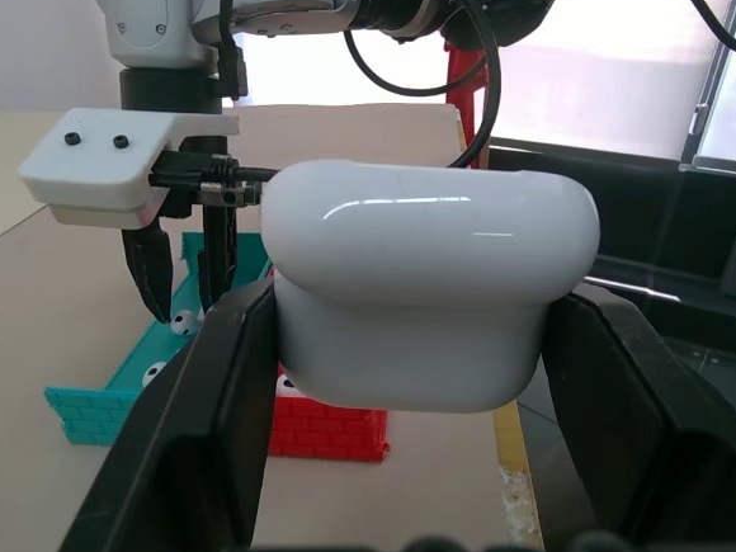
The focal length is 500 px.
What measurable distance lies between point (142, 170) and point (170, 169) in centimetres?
1.4

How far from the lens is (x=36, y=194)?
0.567 feet

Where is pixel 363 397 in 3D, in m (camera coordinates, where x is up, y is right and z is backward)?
(-0.023, -0.001, -0.094)

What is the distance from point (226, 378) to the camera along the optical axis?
0.215 ft

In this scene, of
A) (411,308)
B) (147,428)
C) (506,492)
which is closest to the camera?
(147,428)

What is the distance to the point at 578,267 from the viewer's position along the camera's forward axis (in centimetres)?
7.6

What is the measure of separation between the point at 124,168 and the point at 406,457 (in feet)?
0.527

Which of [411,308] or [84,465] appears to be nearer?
[411,308]

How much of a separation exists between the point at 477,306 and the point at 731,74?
143.8 centimetres

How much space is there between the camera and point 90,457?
0.725ft

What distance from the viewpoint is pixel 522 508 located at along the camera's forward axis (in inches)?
7.50

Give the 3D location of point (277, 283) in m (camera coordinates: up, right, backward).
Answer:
(-0.001, -0.016, -0.089)

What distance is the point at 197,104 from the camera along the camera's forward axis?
9.39 inches

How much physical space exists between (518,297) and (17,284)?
1.298 feet

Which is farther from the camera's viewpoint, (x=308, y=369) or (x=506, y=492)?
(x=506, y=492)

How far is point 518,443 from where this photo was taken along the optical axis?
0.216 m

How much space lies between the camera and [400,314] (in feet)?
0.282

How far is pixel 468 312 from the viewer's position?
86 millimetres

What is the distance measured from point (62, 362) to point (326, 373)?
25.0cm

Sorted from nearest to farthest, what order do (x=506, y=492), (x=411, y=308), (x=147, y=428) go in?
1. (x=147, y=428)
2. (x=411, y=308)
3. (x=506, y=492)

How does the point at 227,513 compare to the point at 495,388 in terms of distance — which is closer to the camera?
the point at 227,513

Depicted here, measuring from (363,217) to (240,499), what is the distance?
4.3 cm

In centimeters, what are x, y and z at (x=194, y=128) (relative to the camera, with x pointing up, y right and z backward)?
(6.6, -7.7, -21.8)
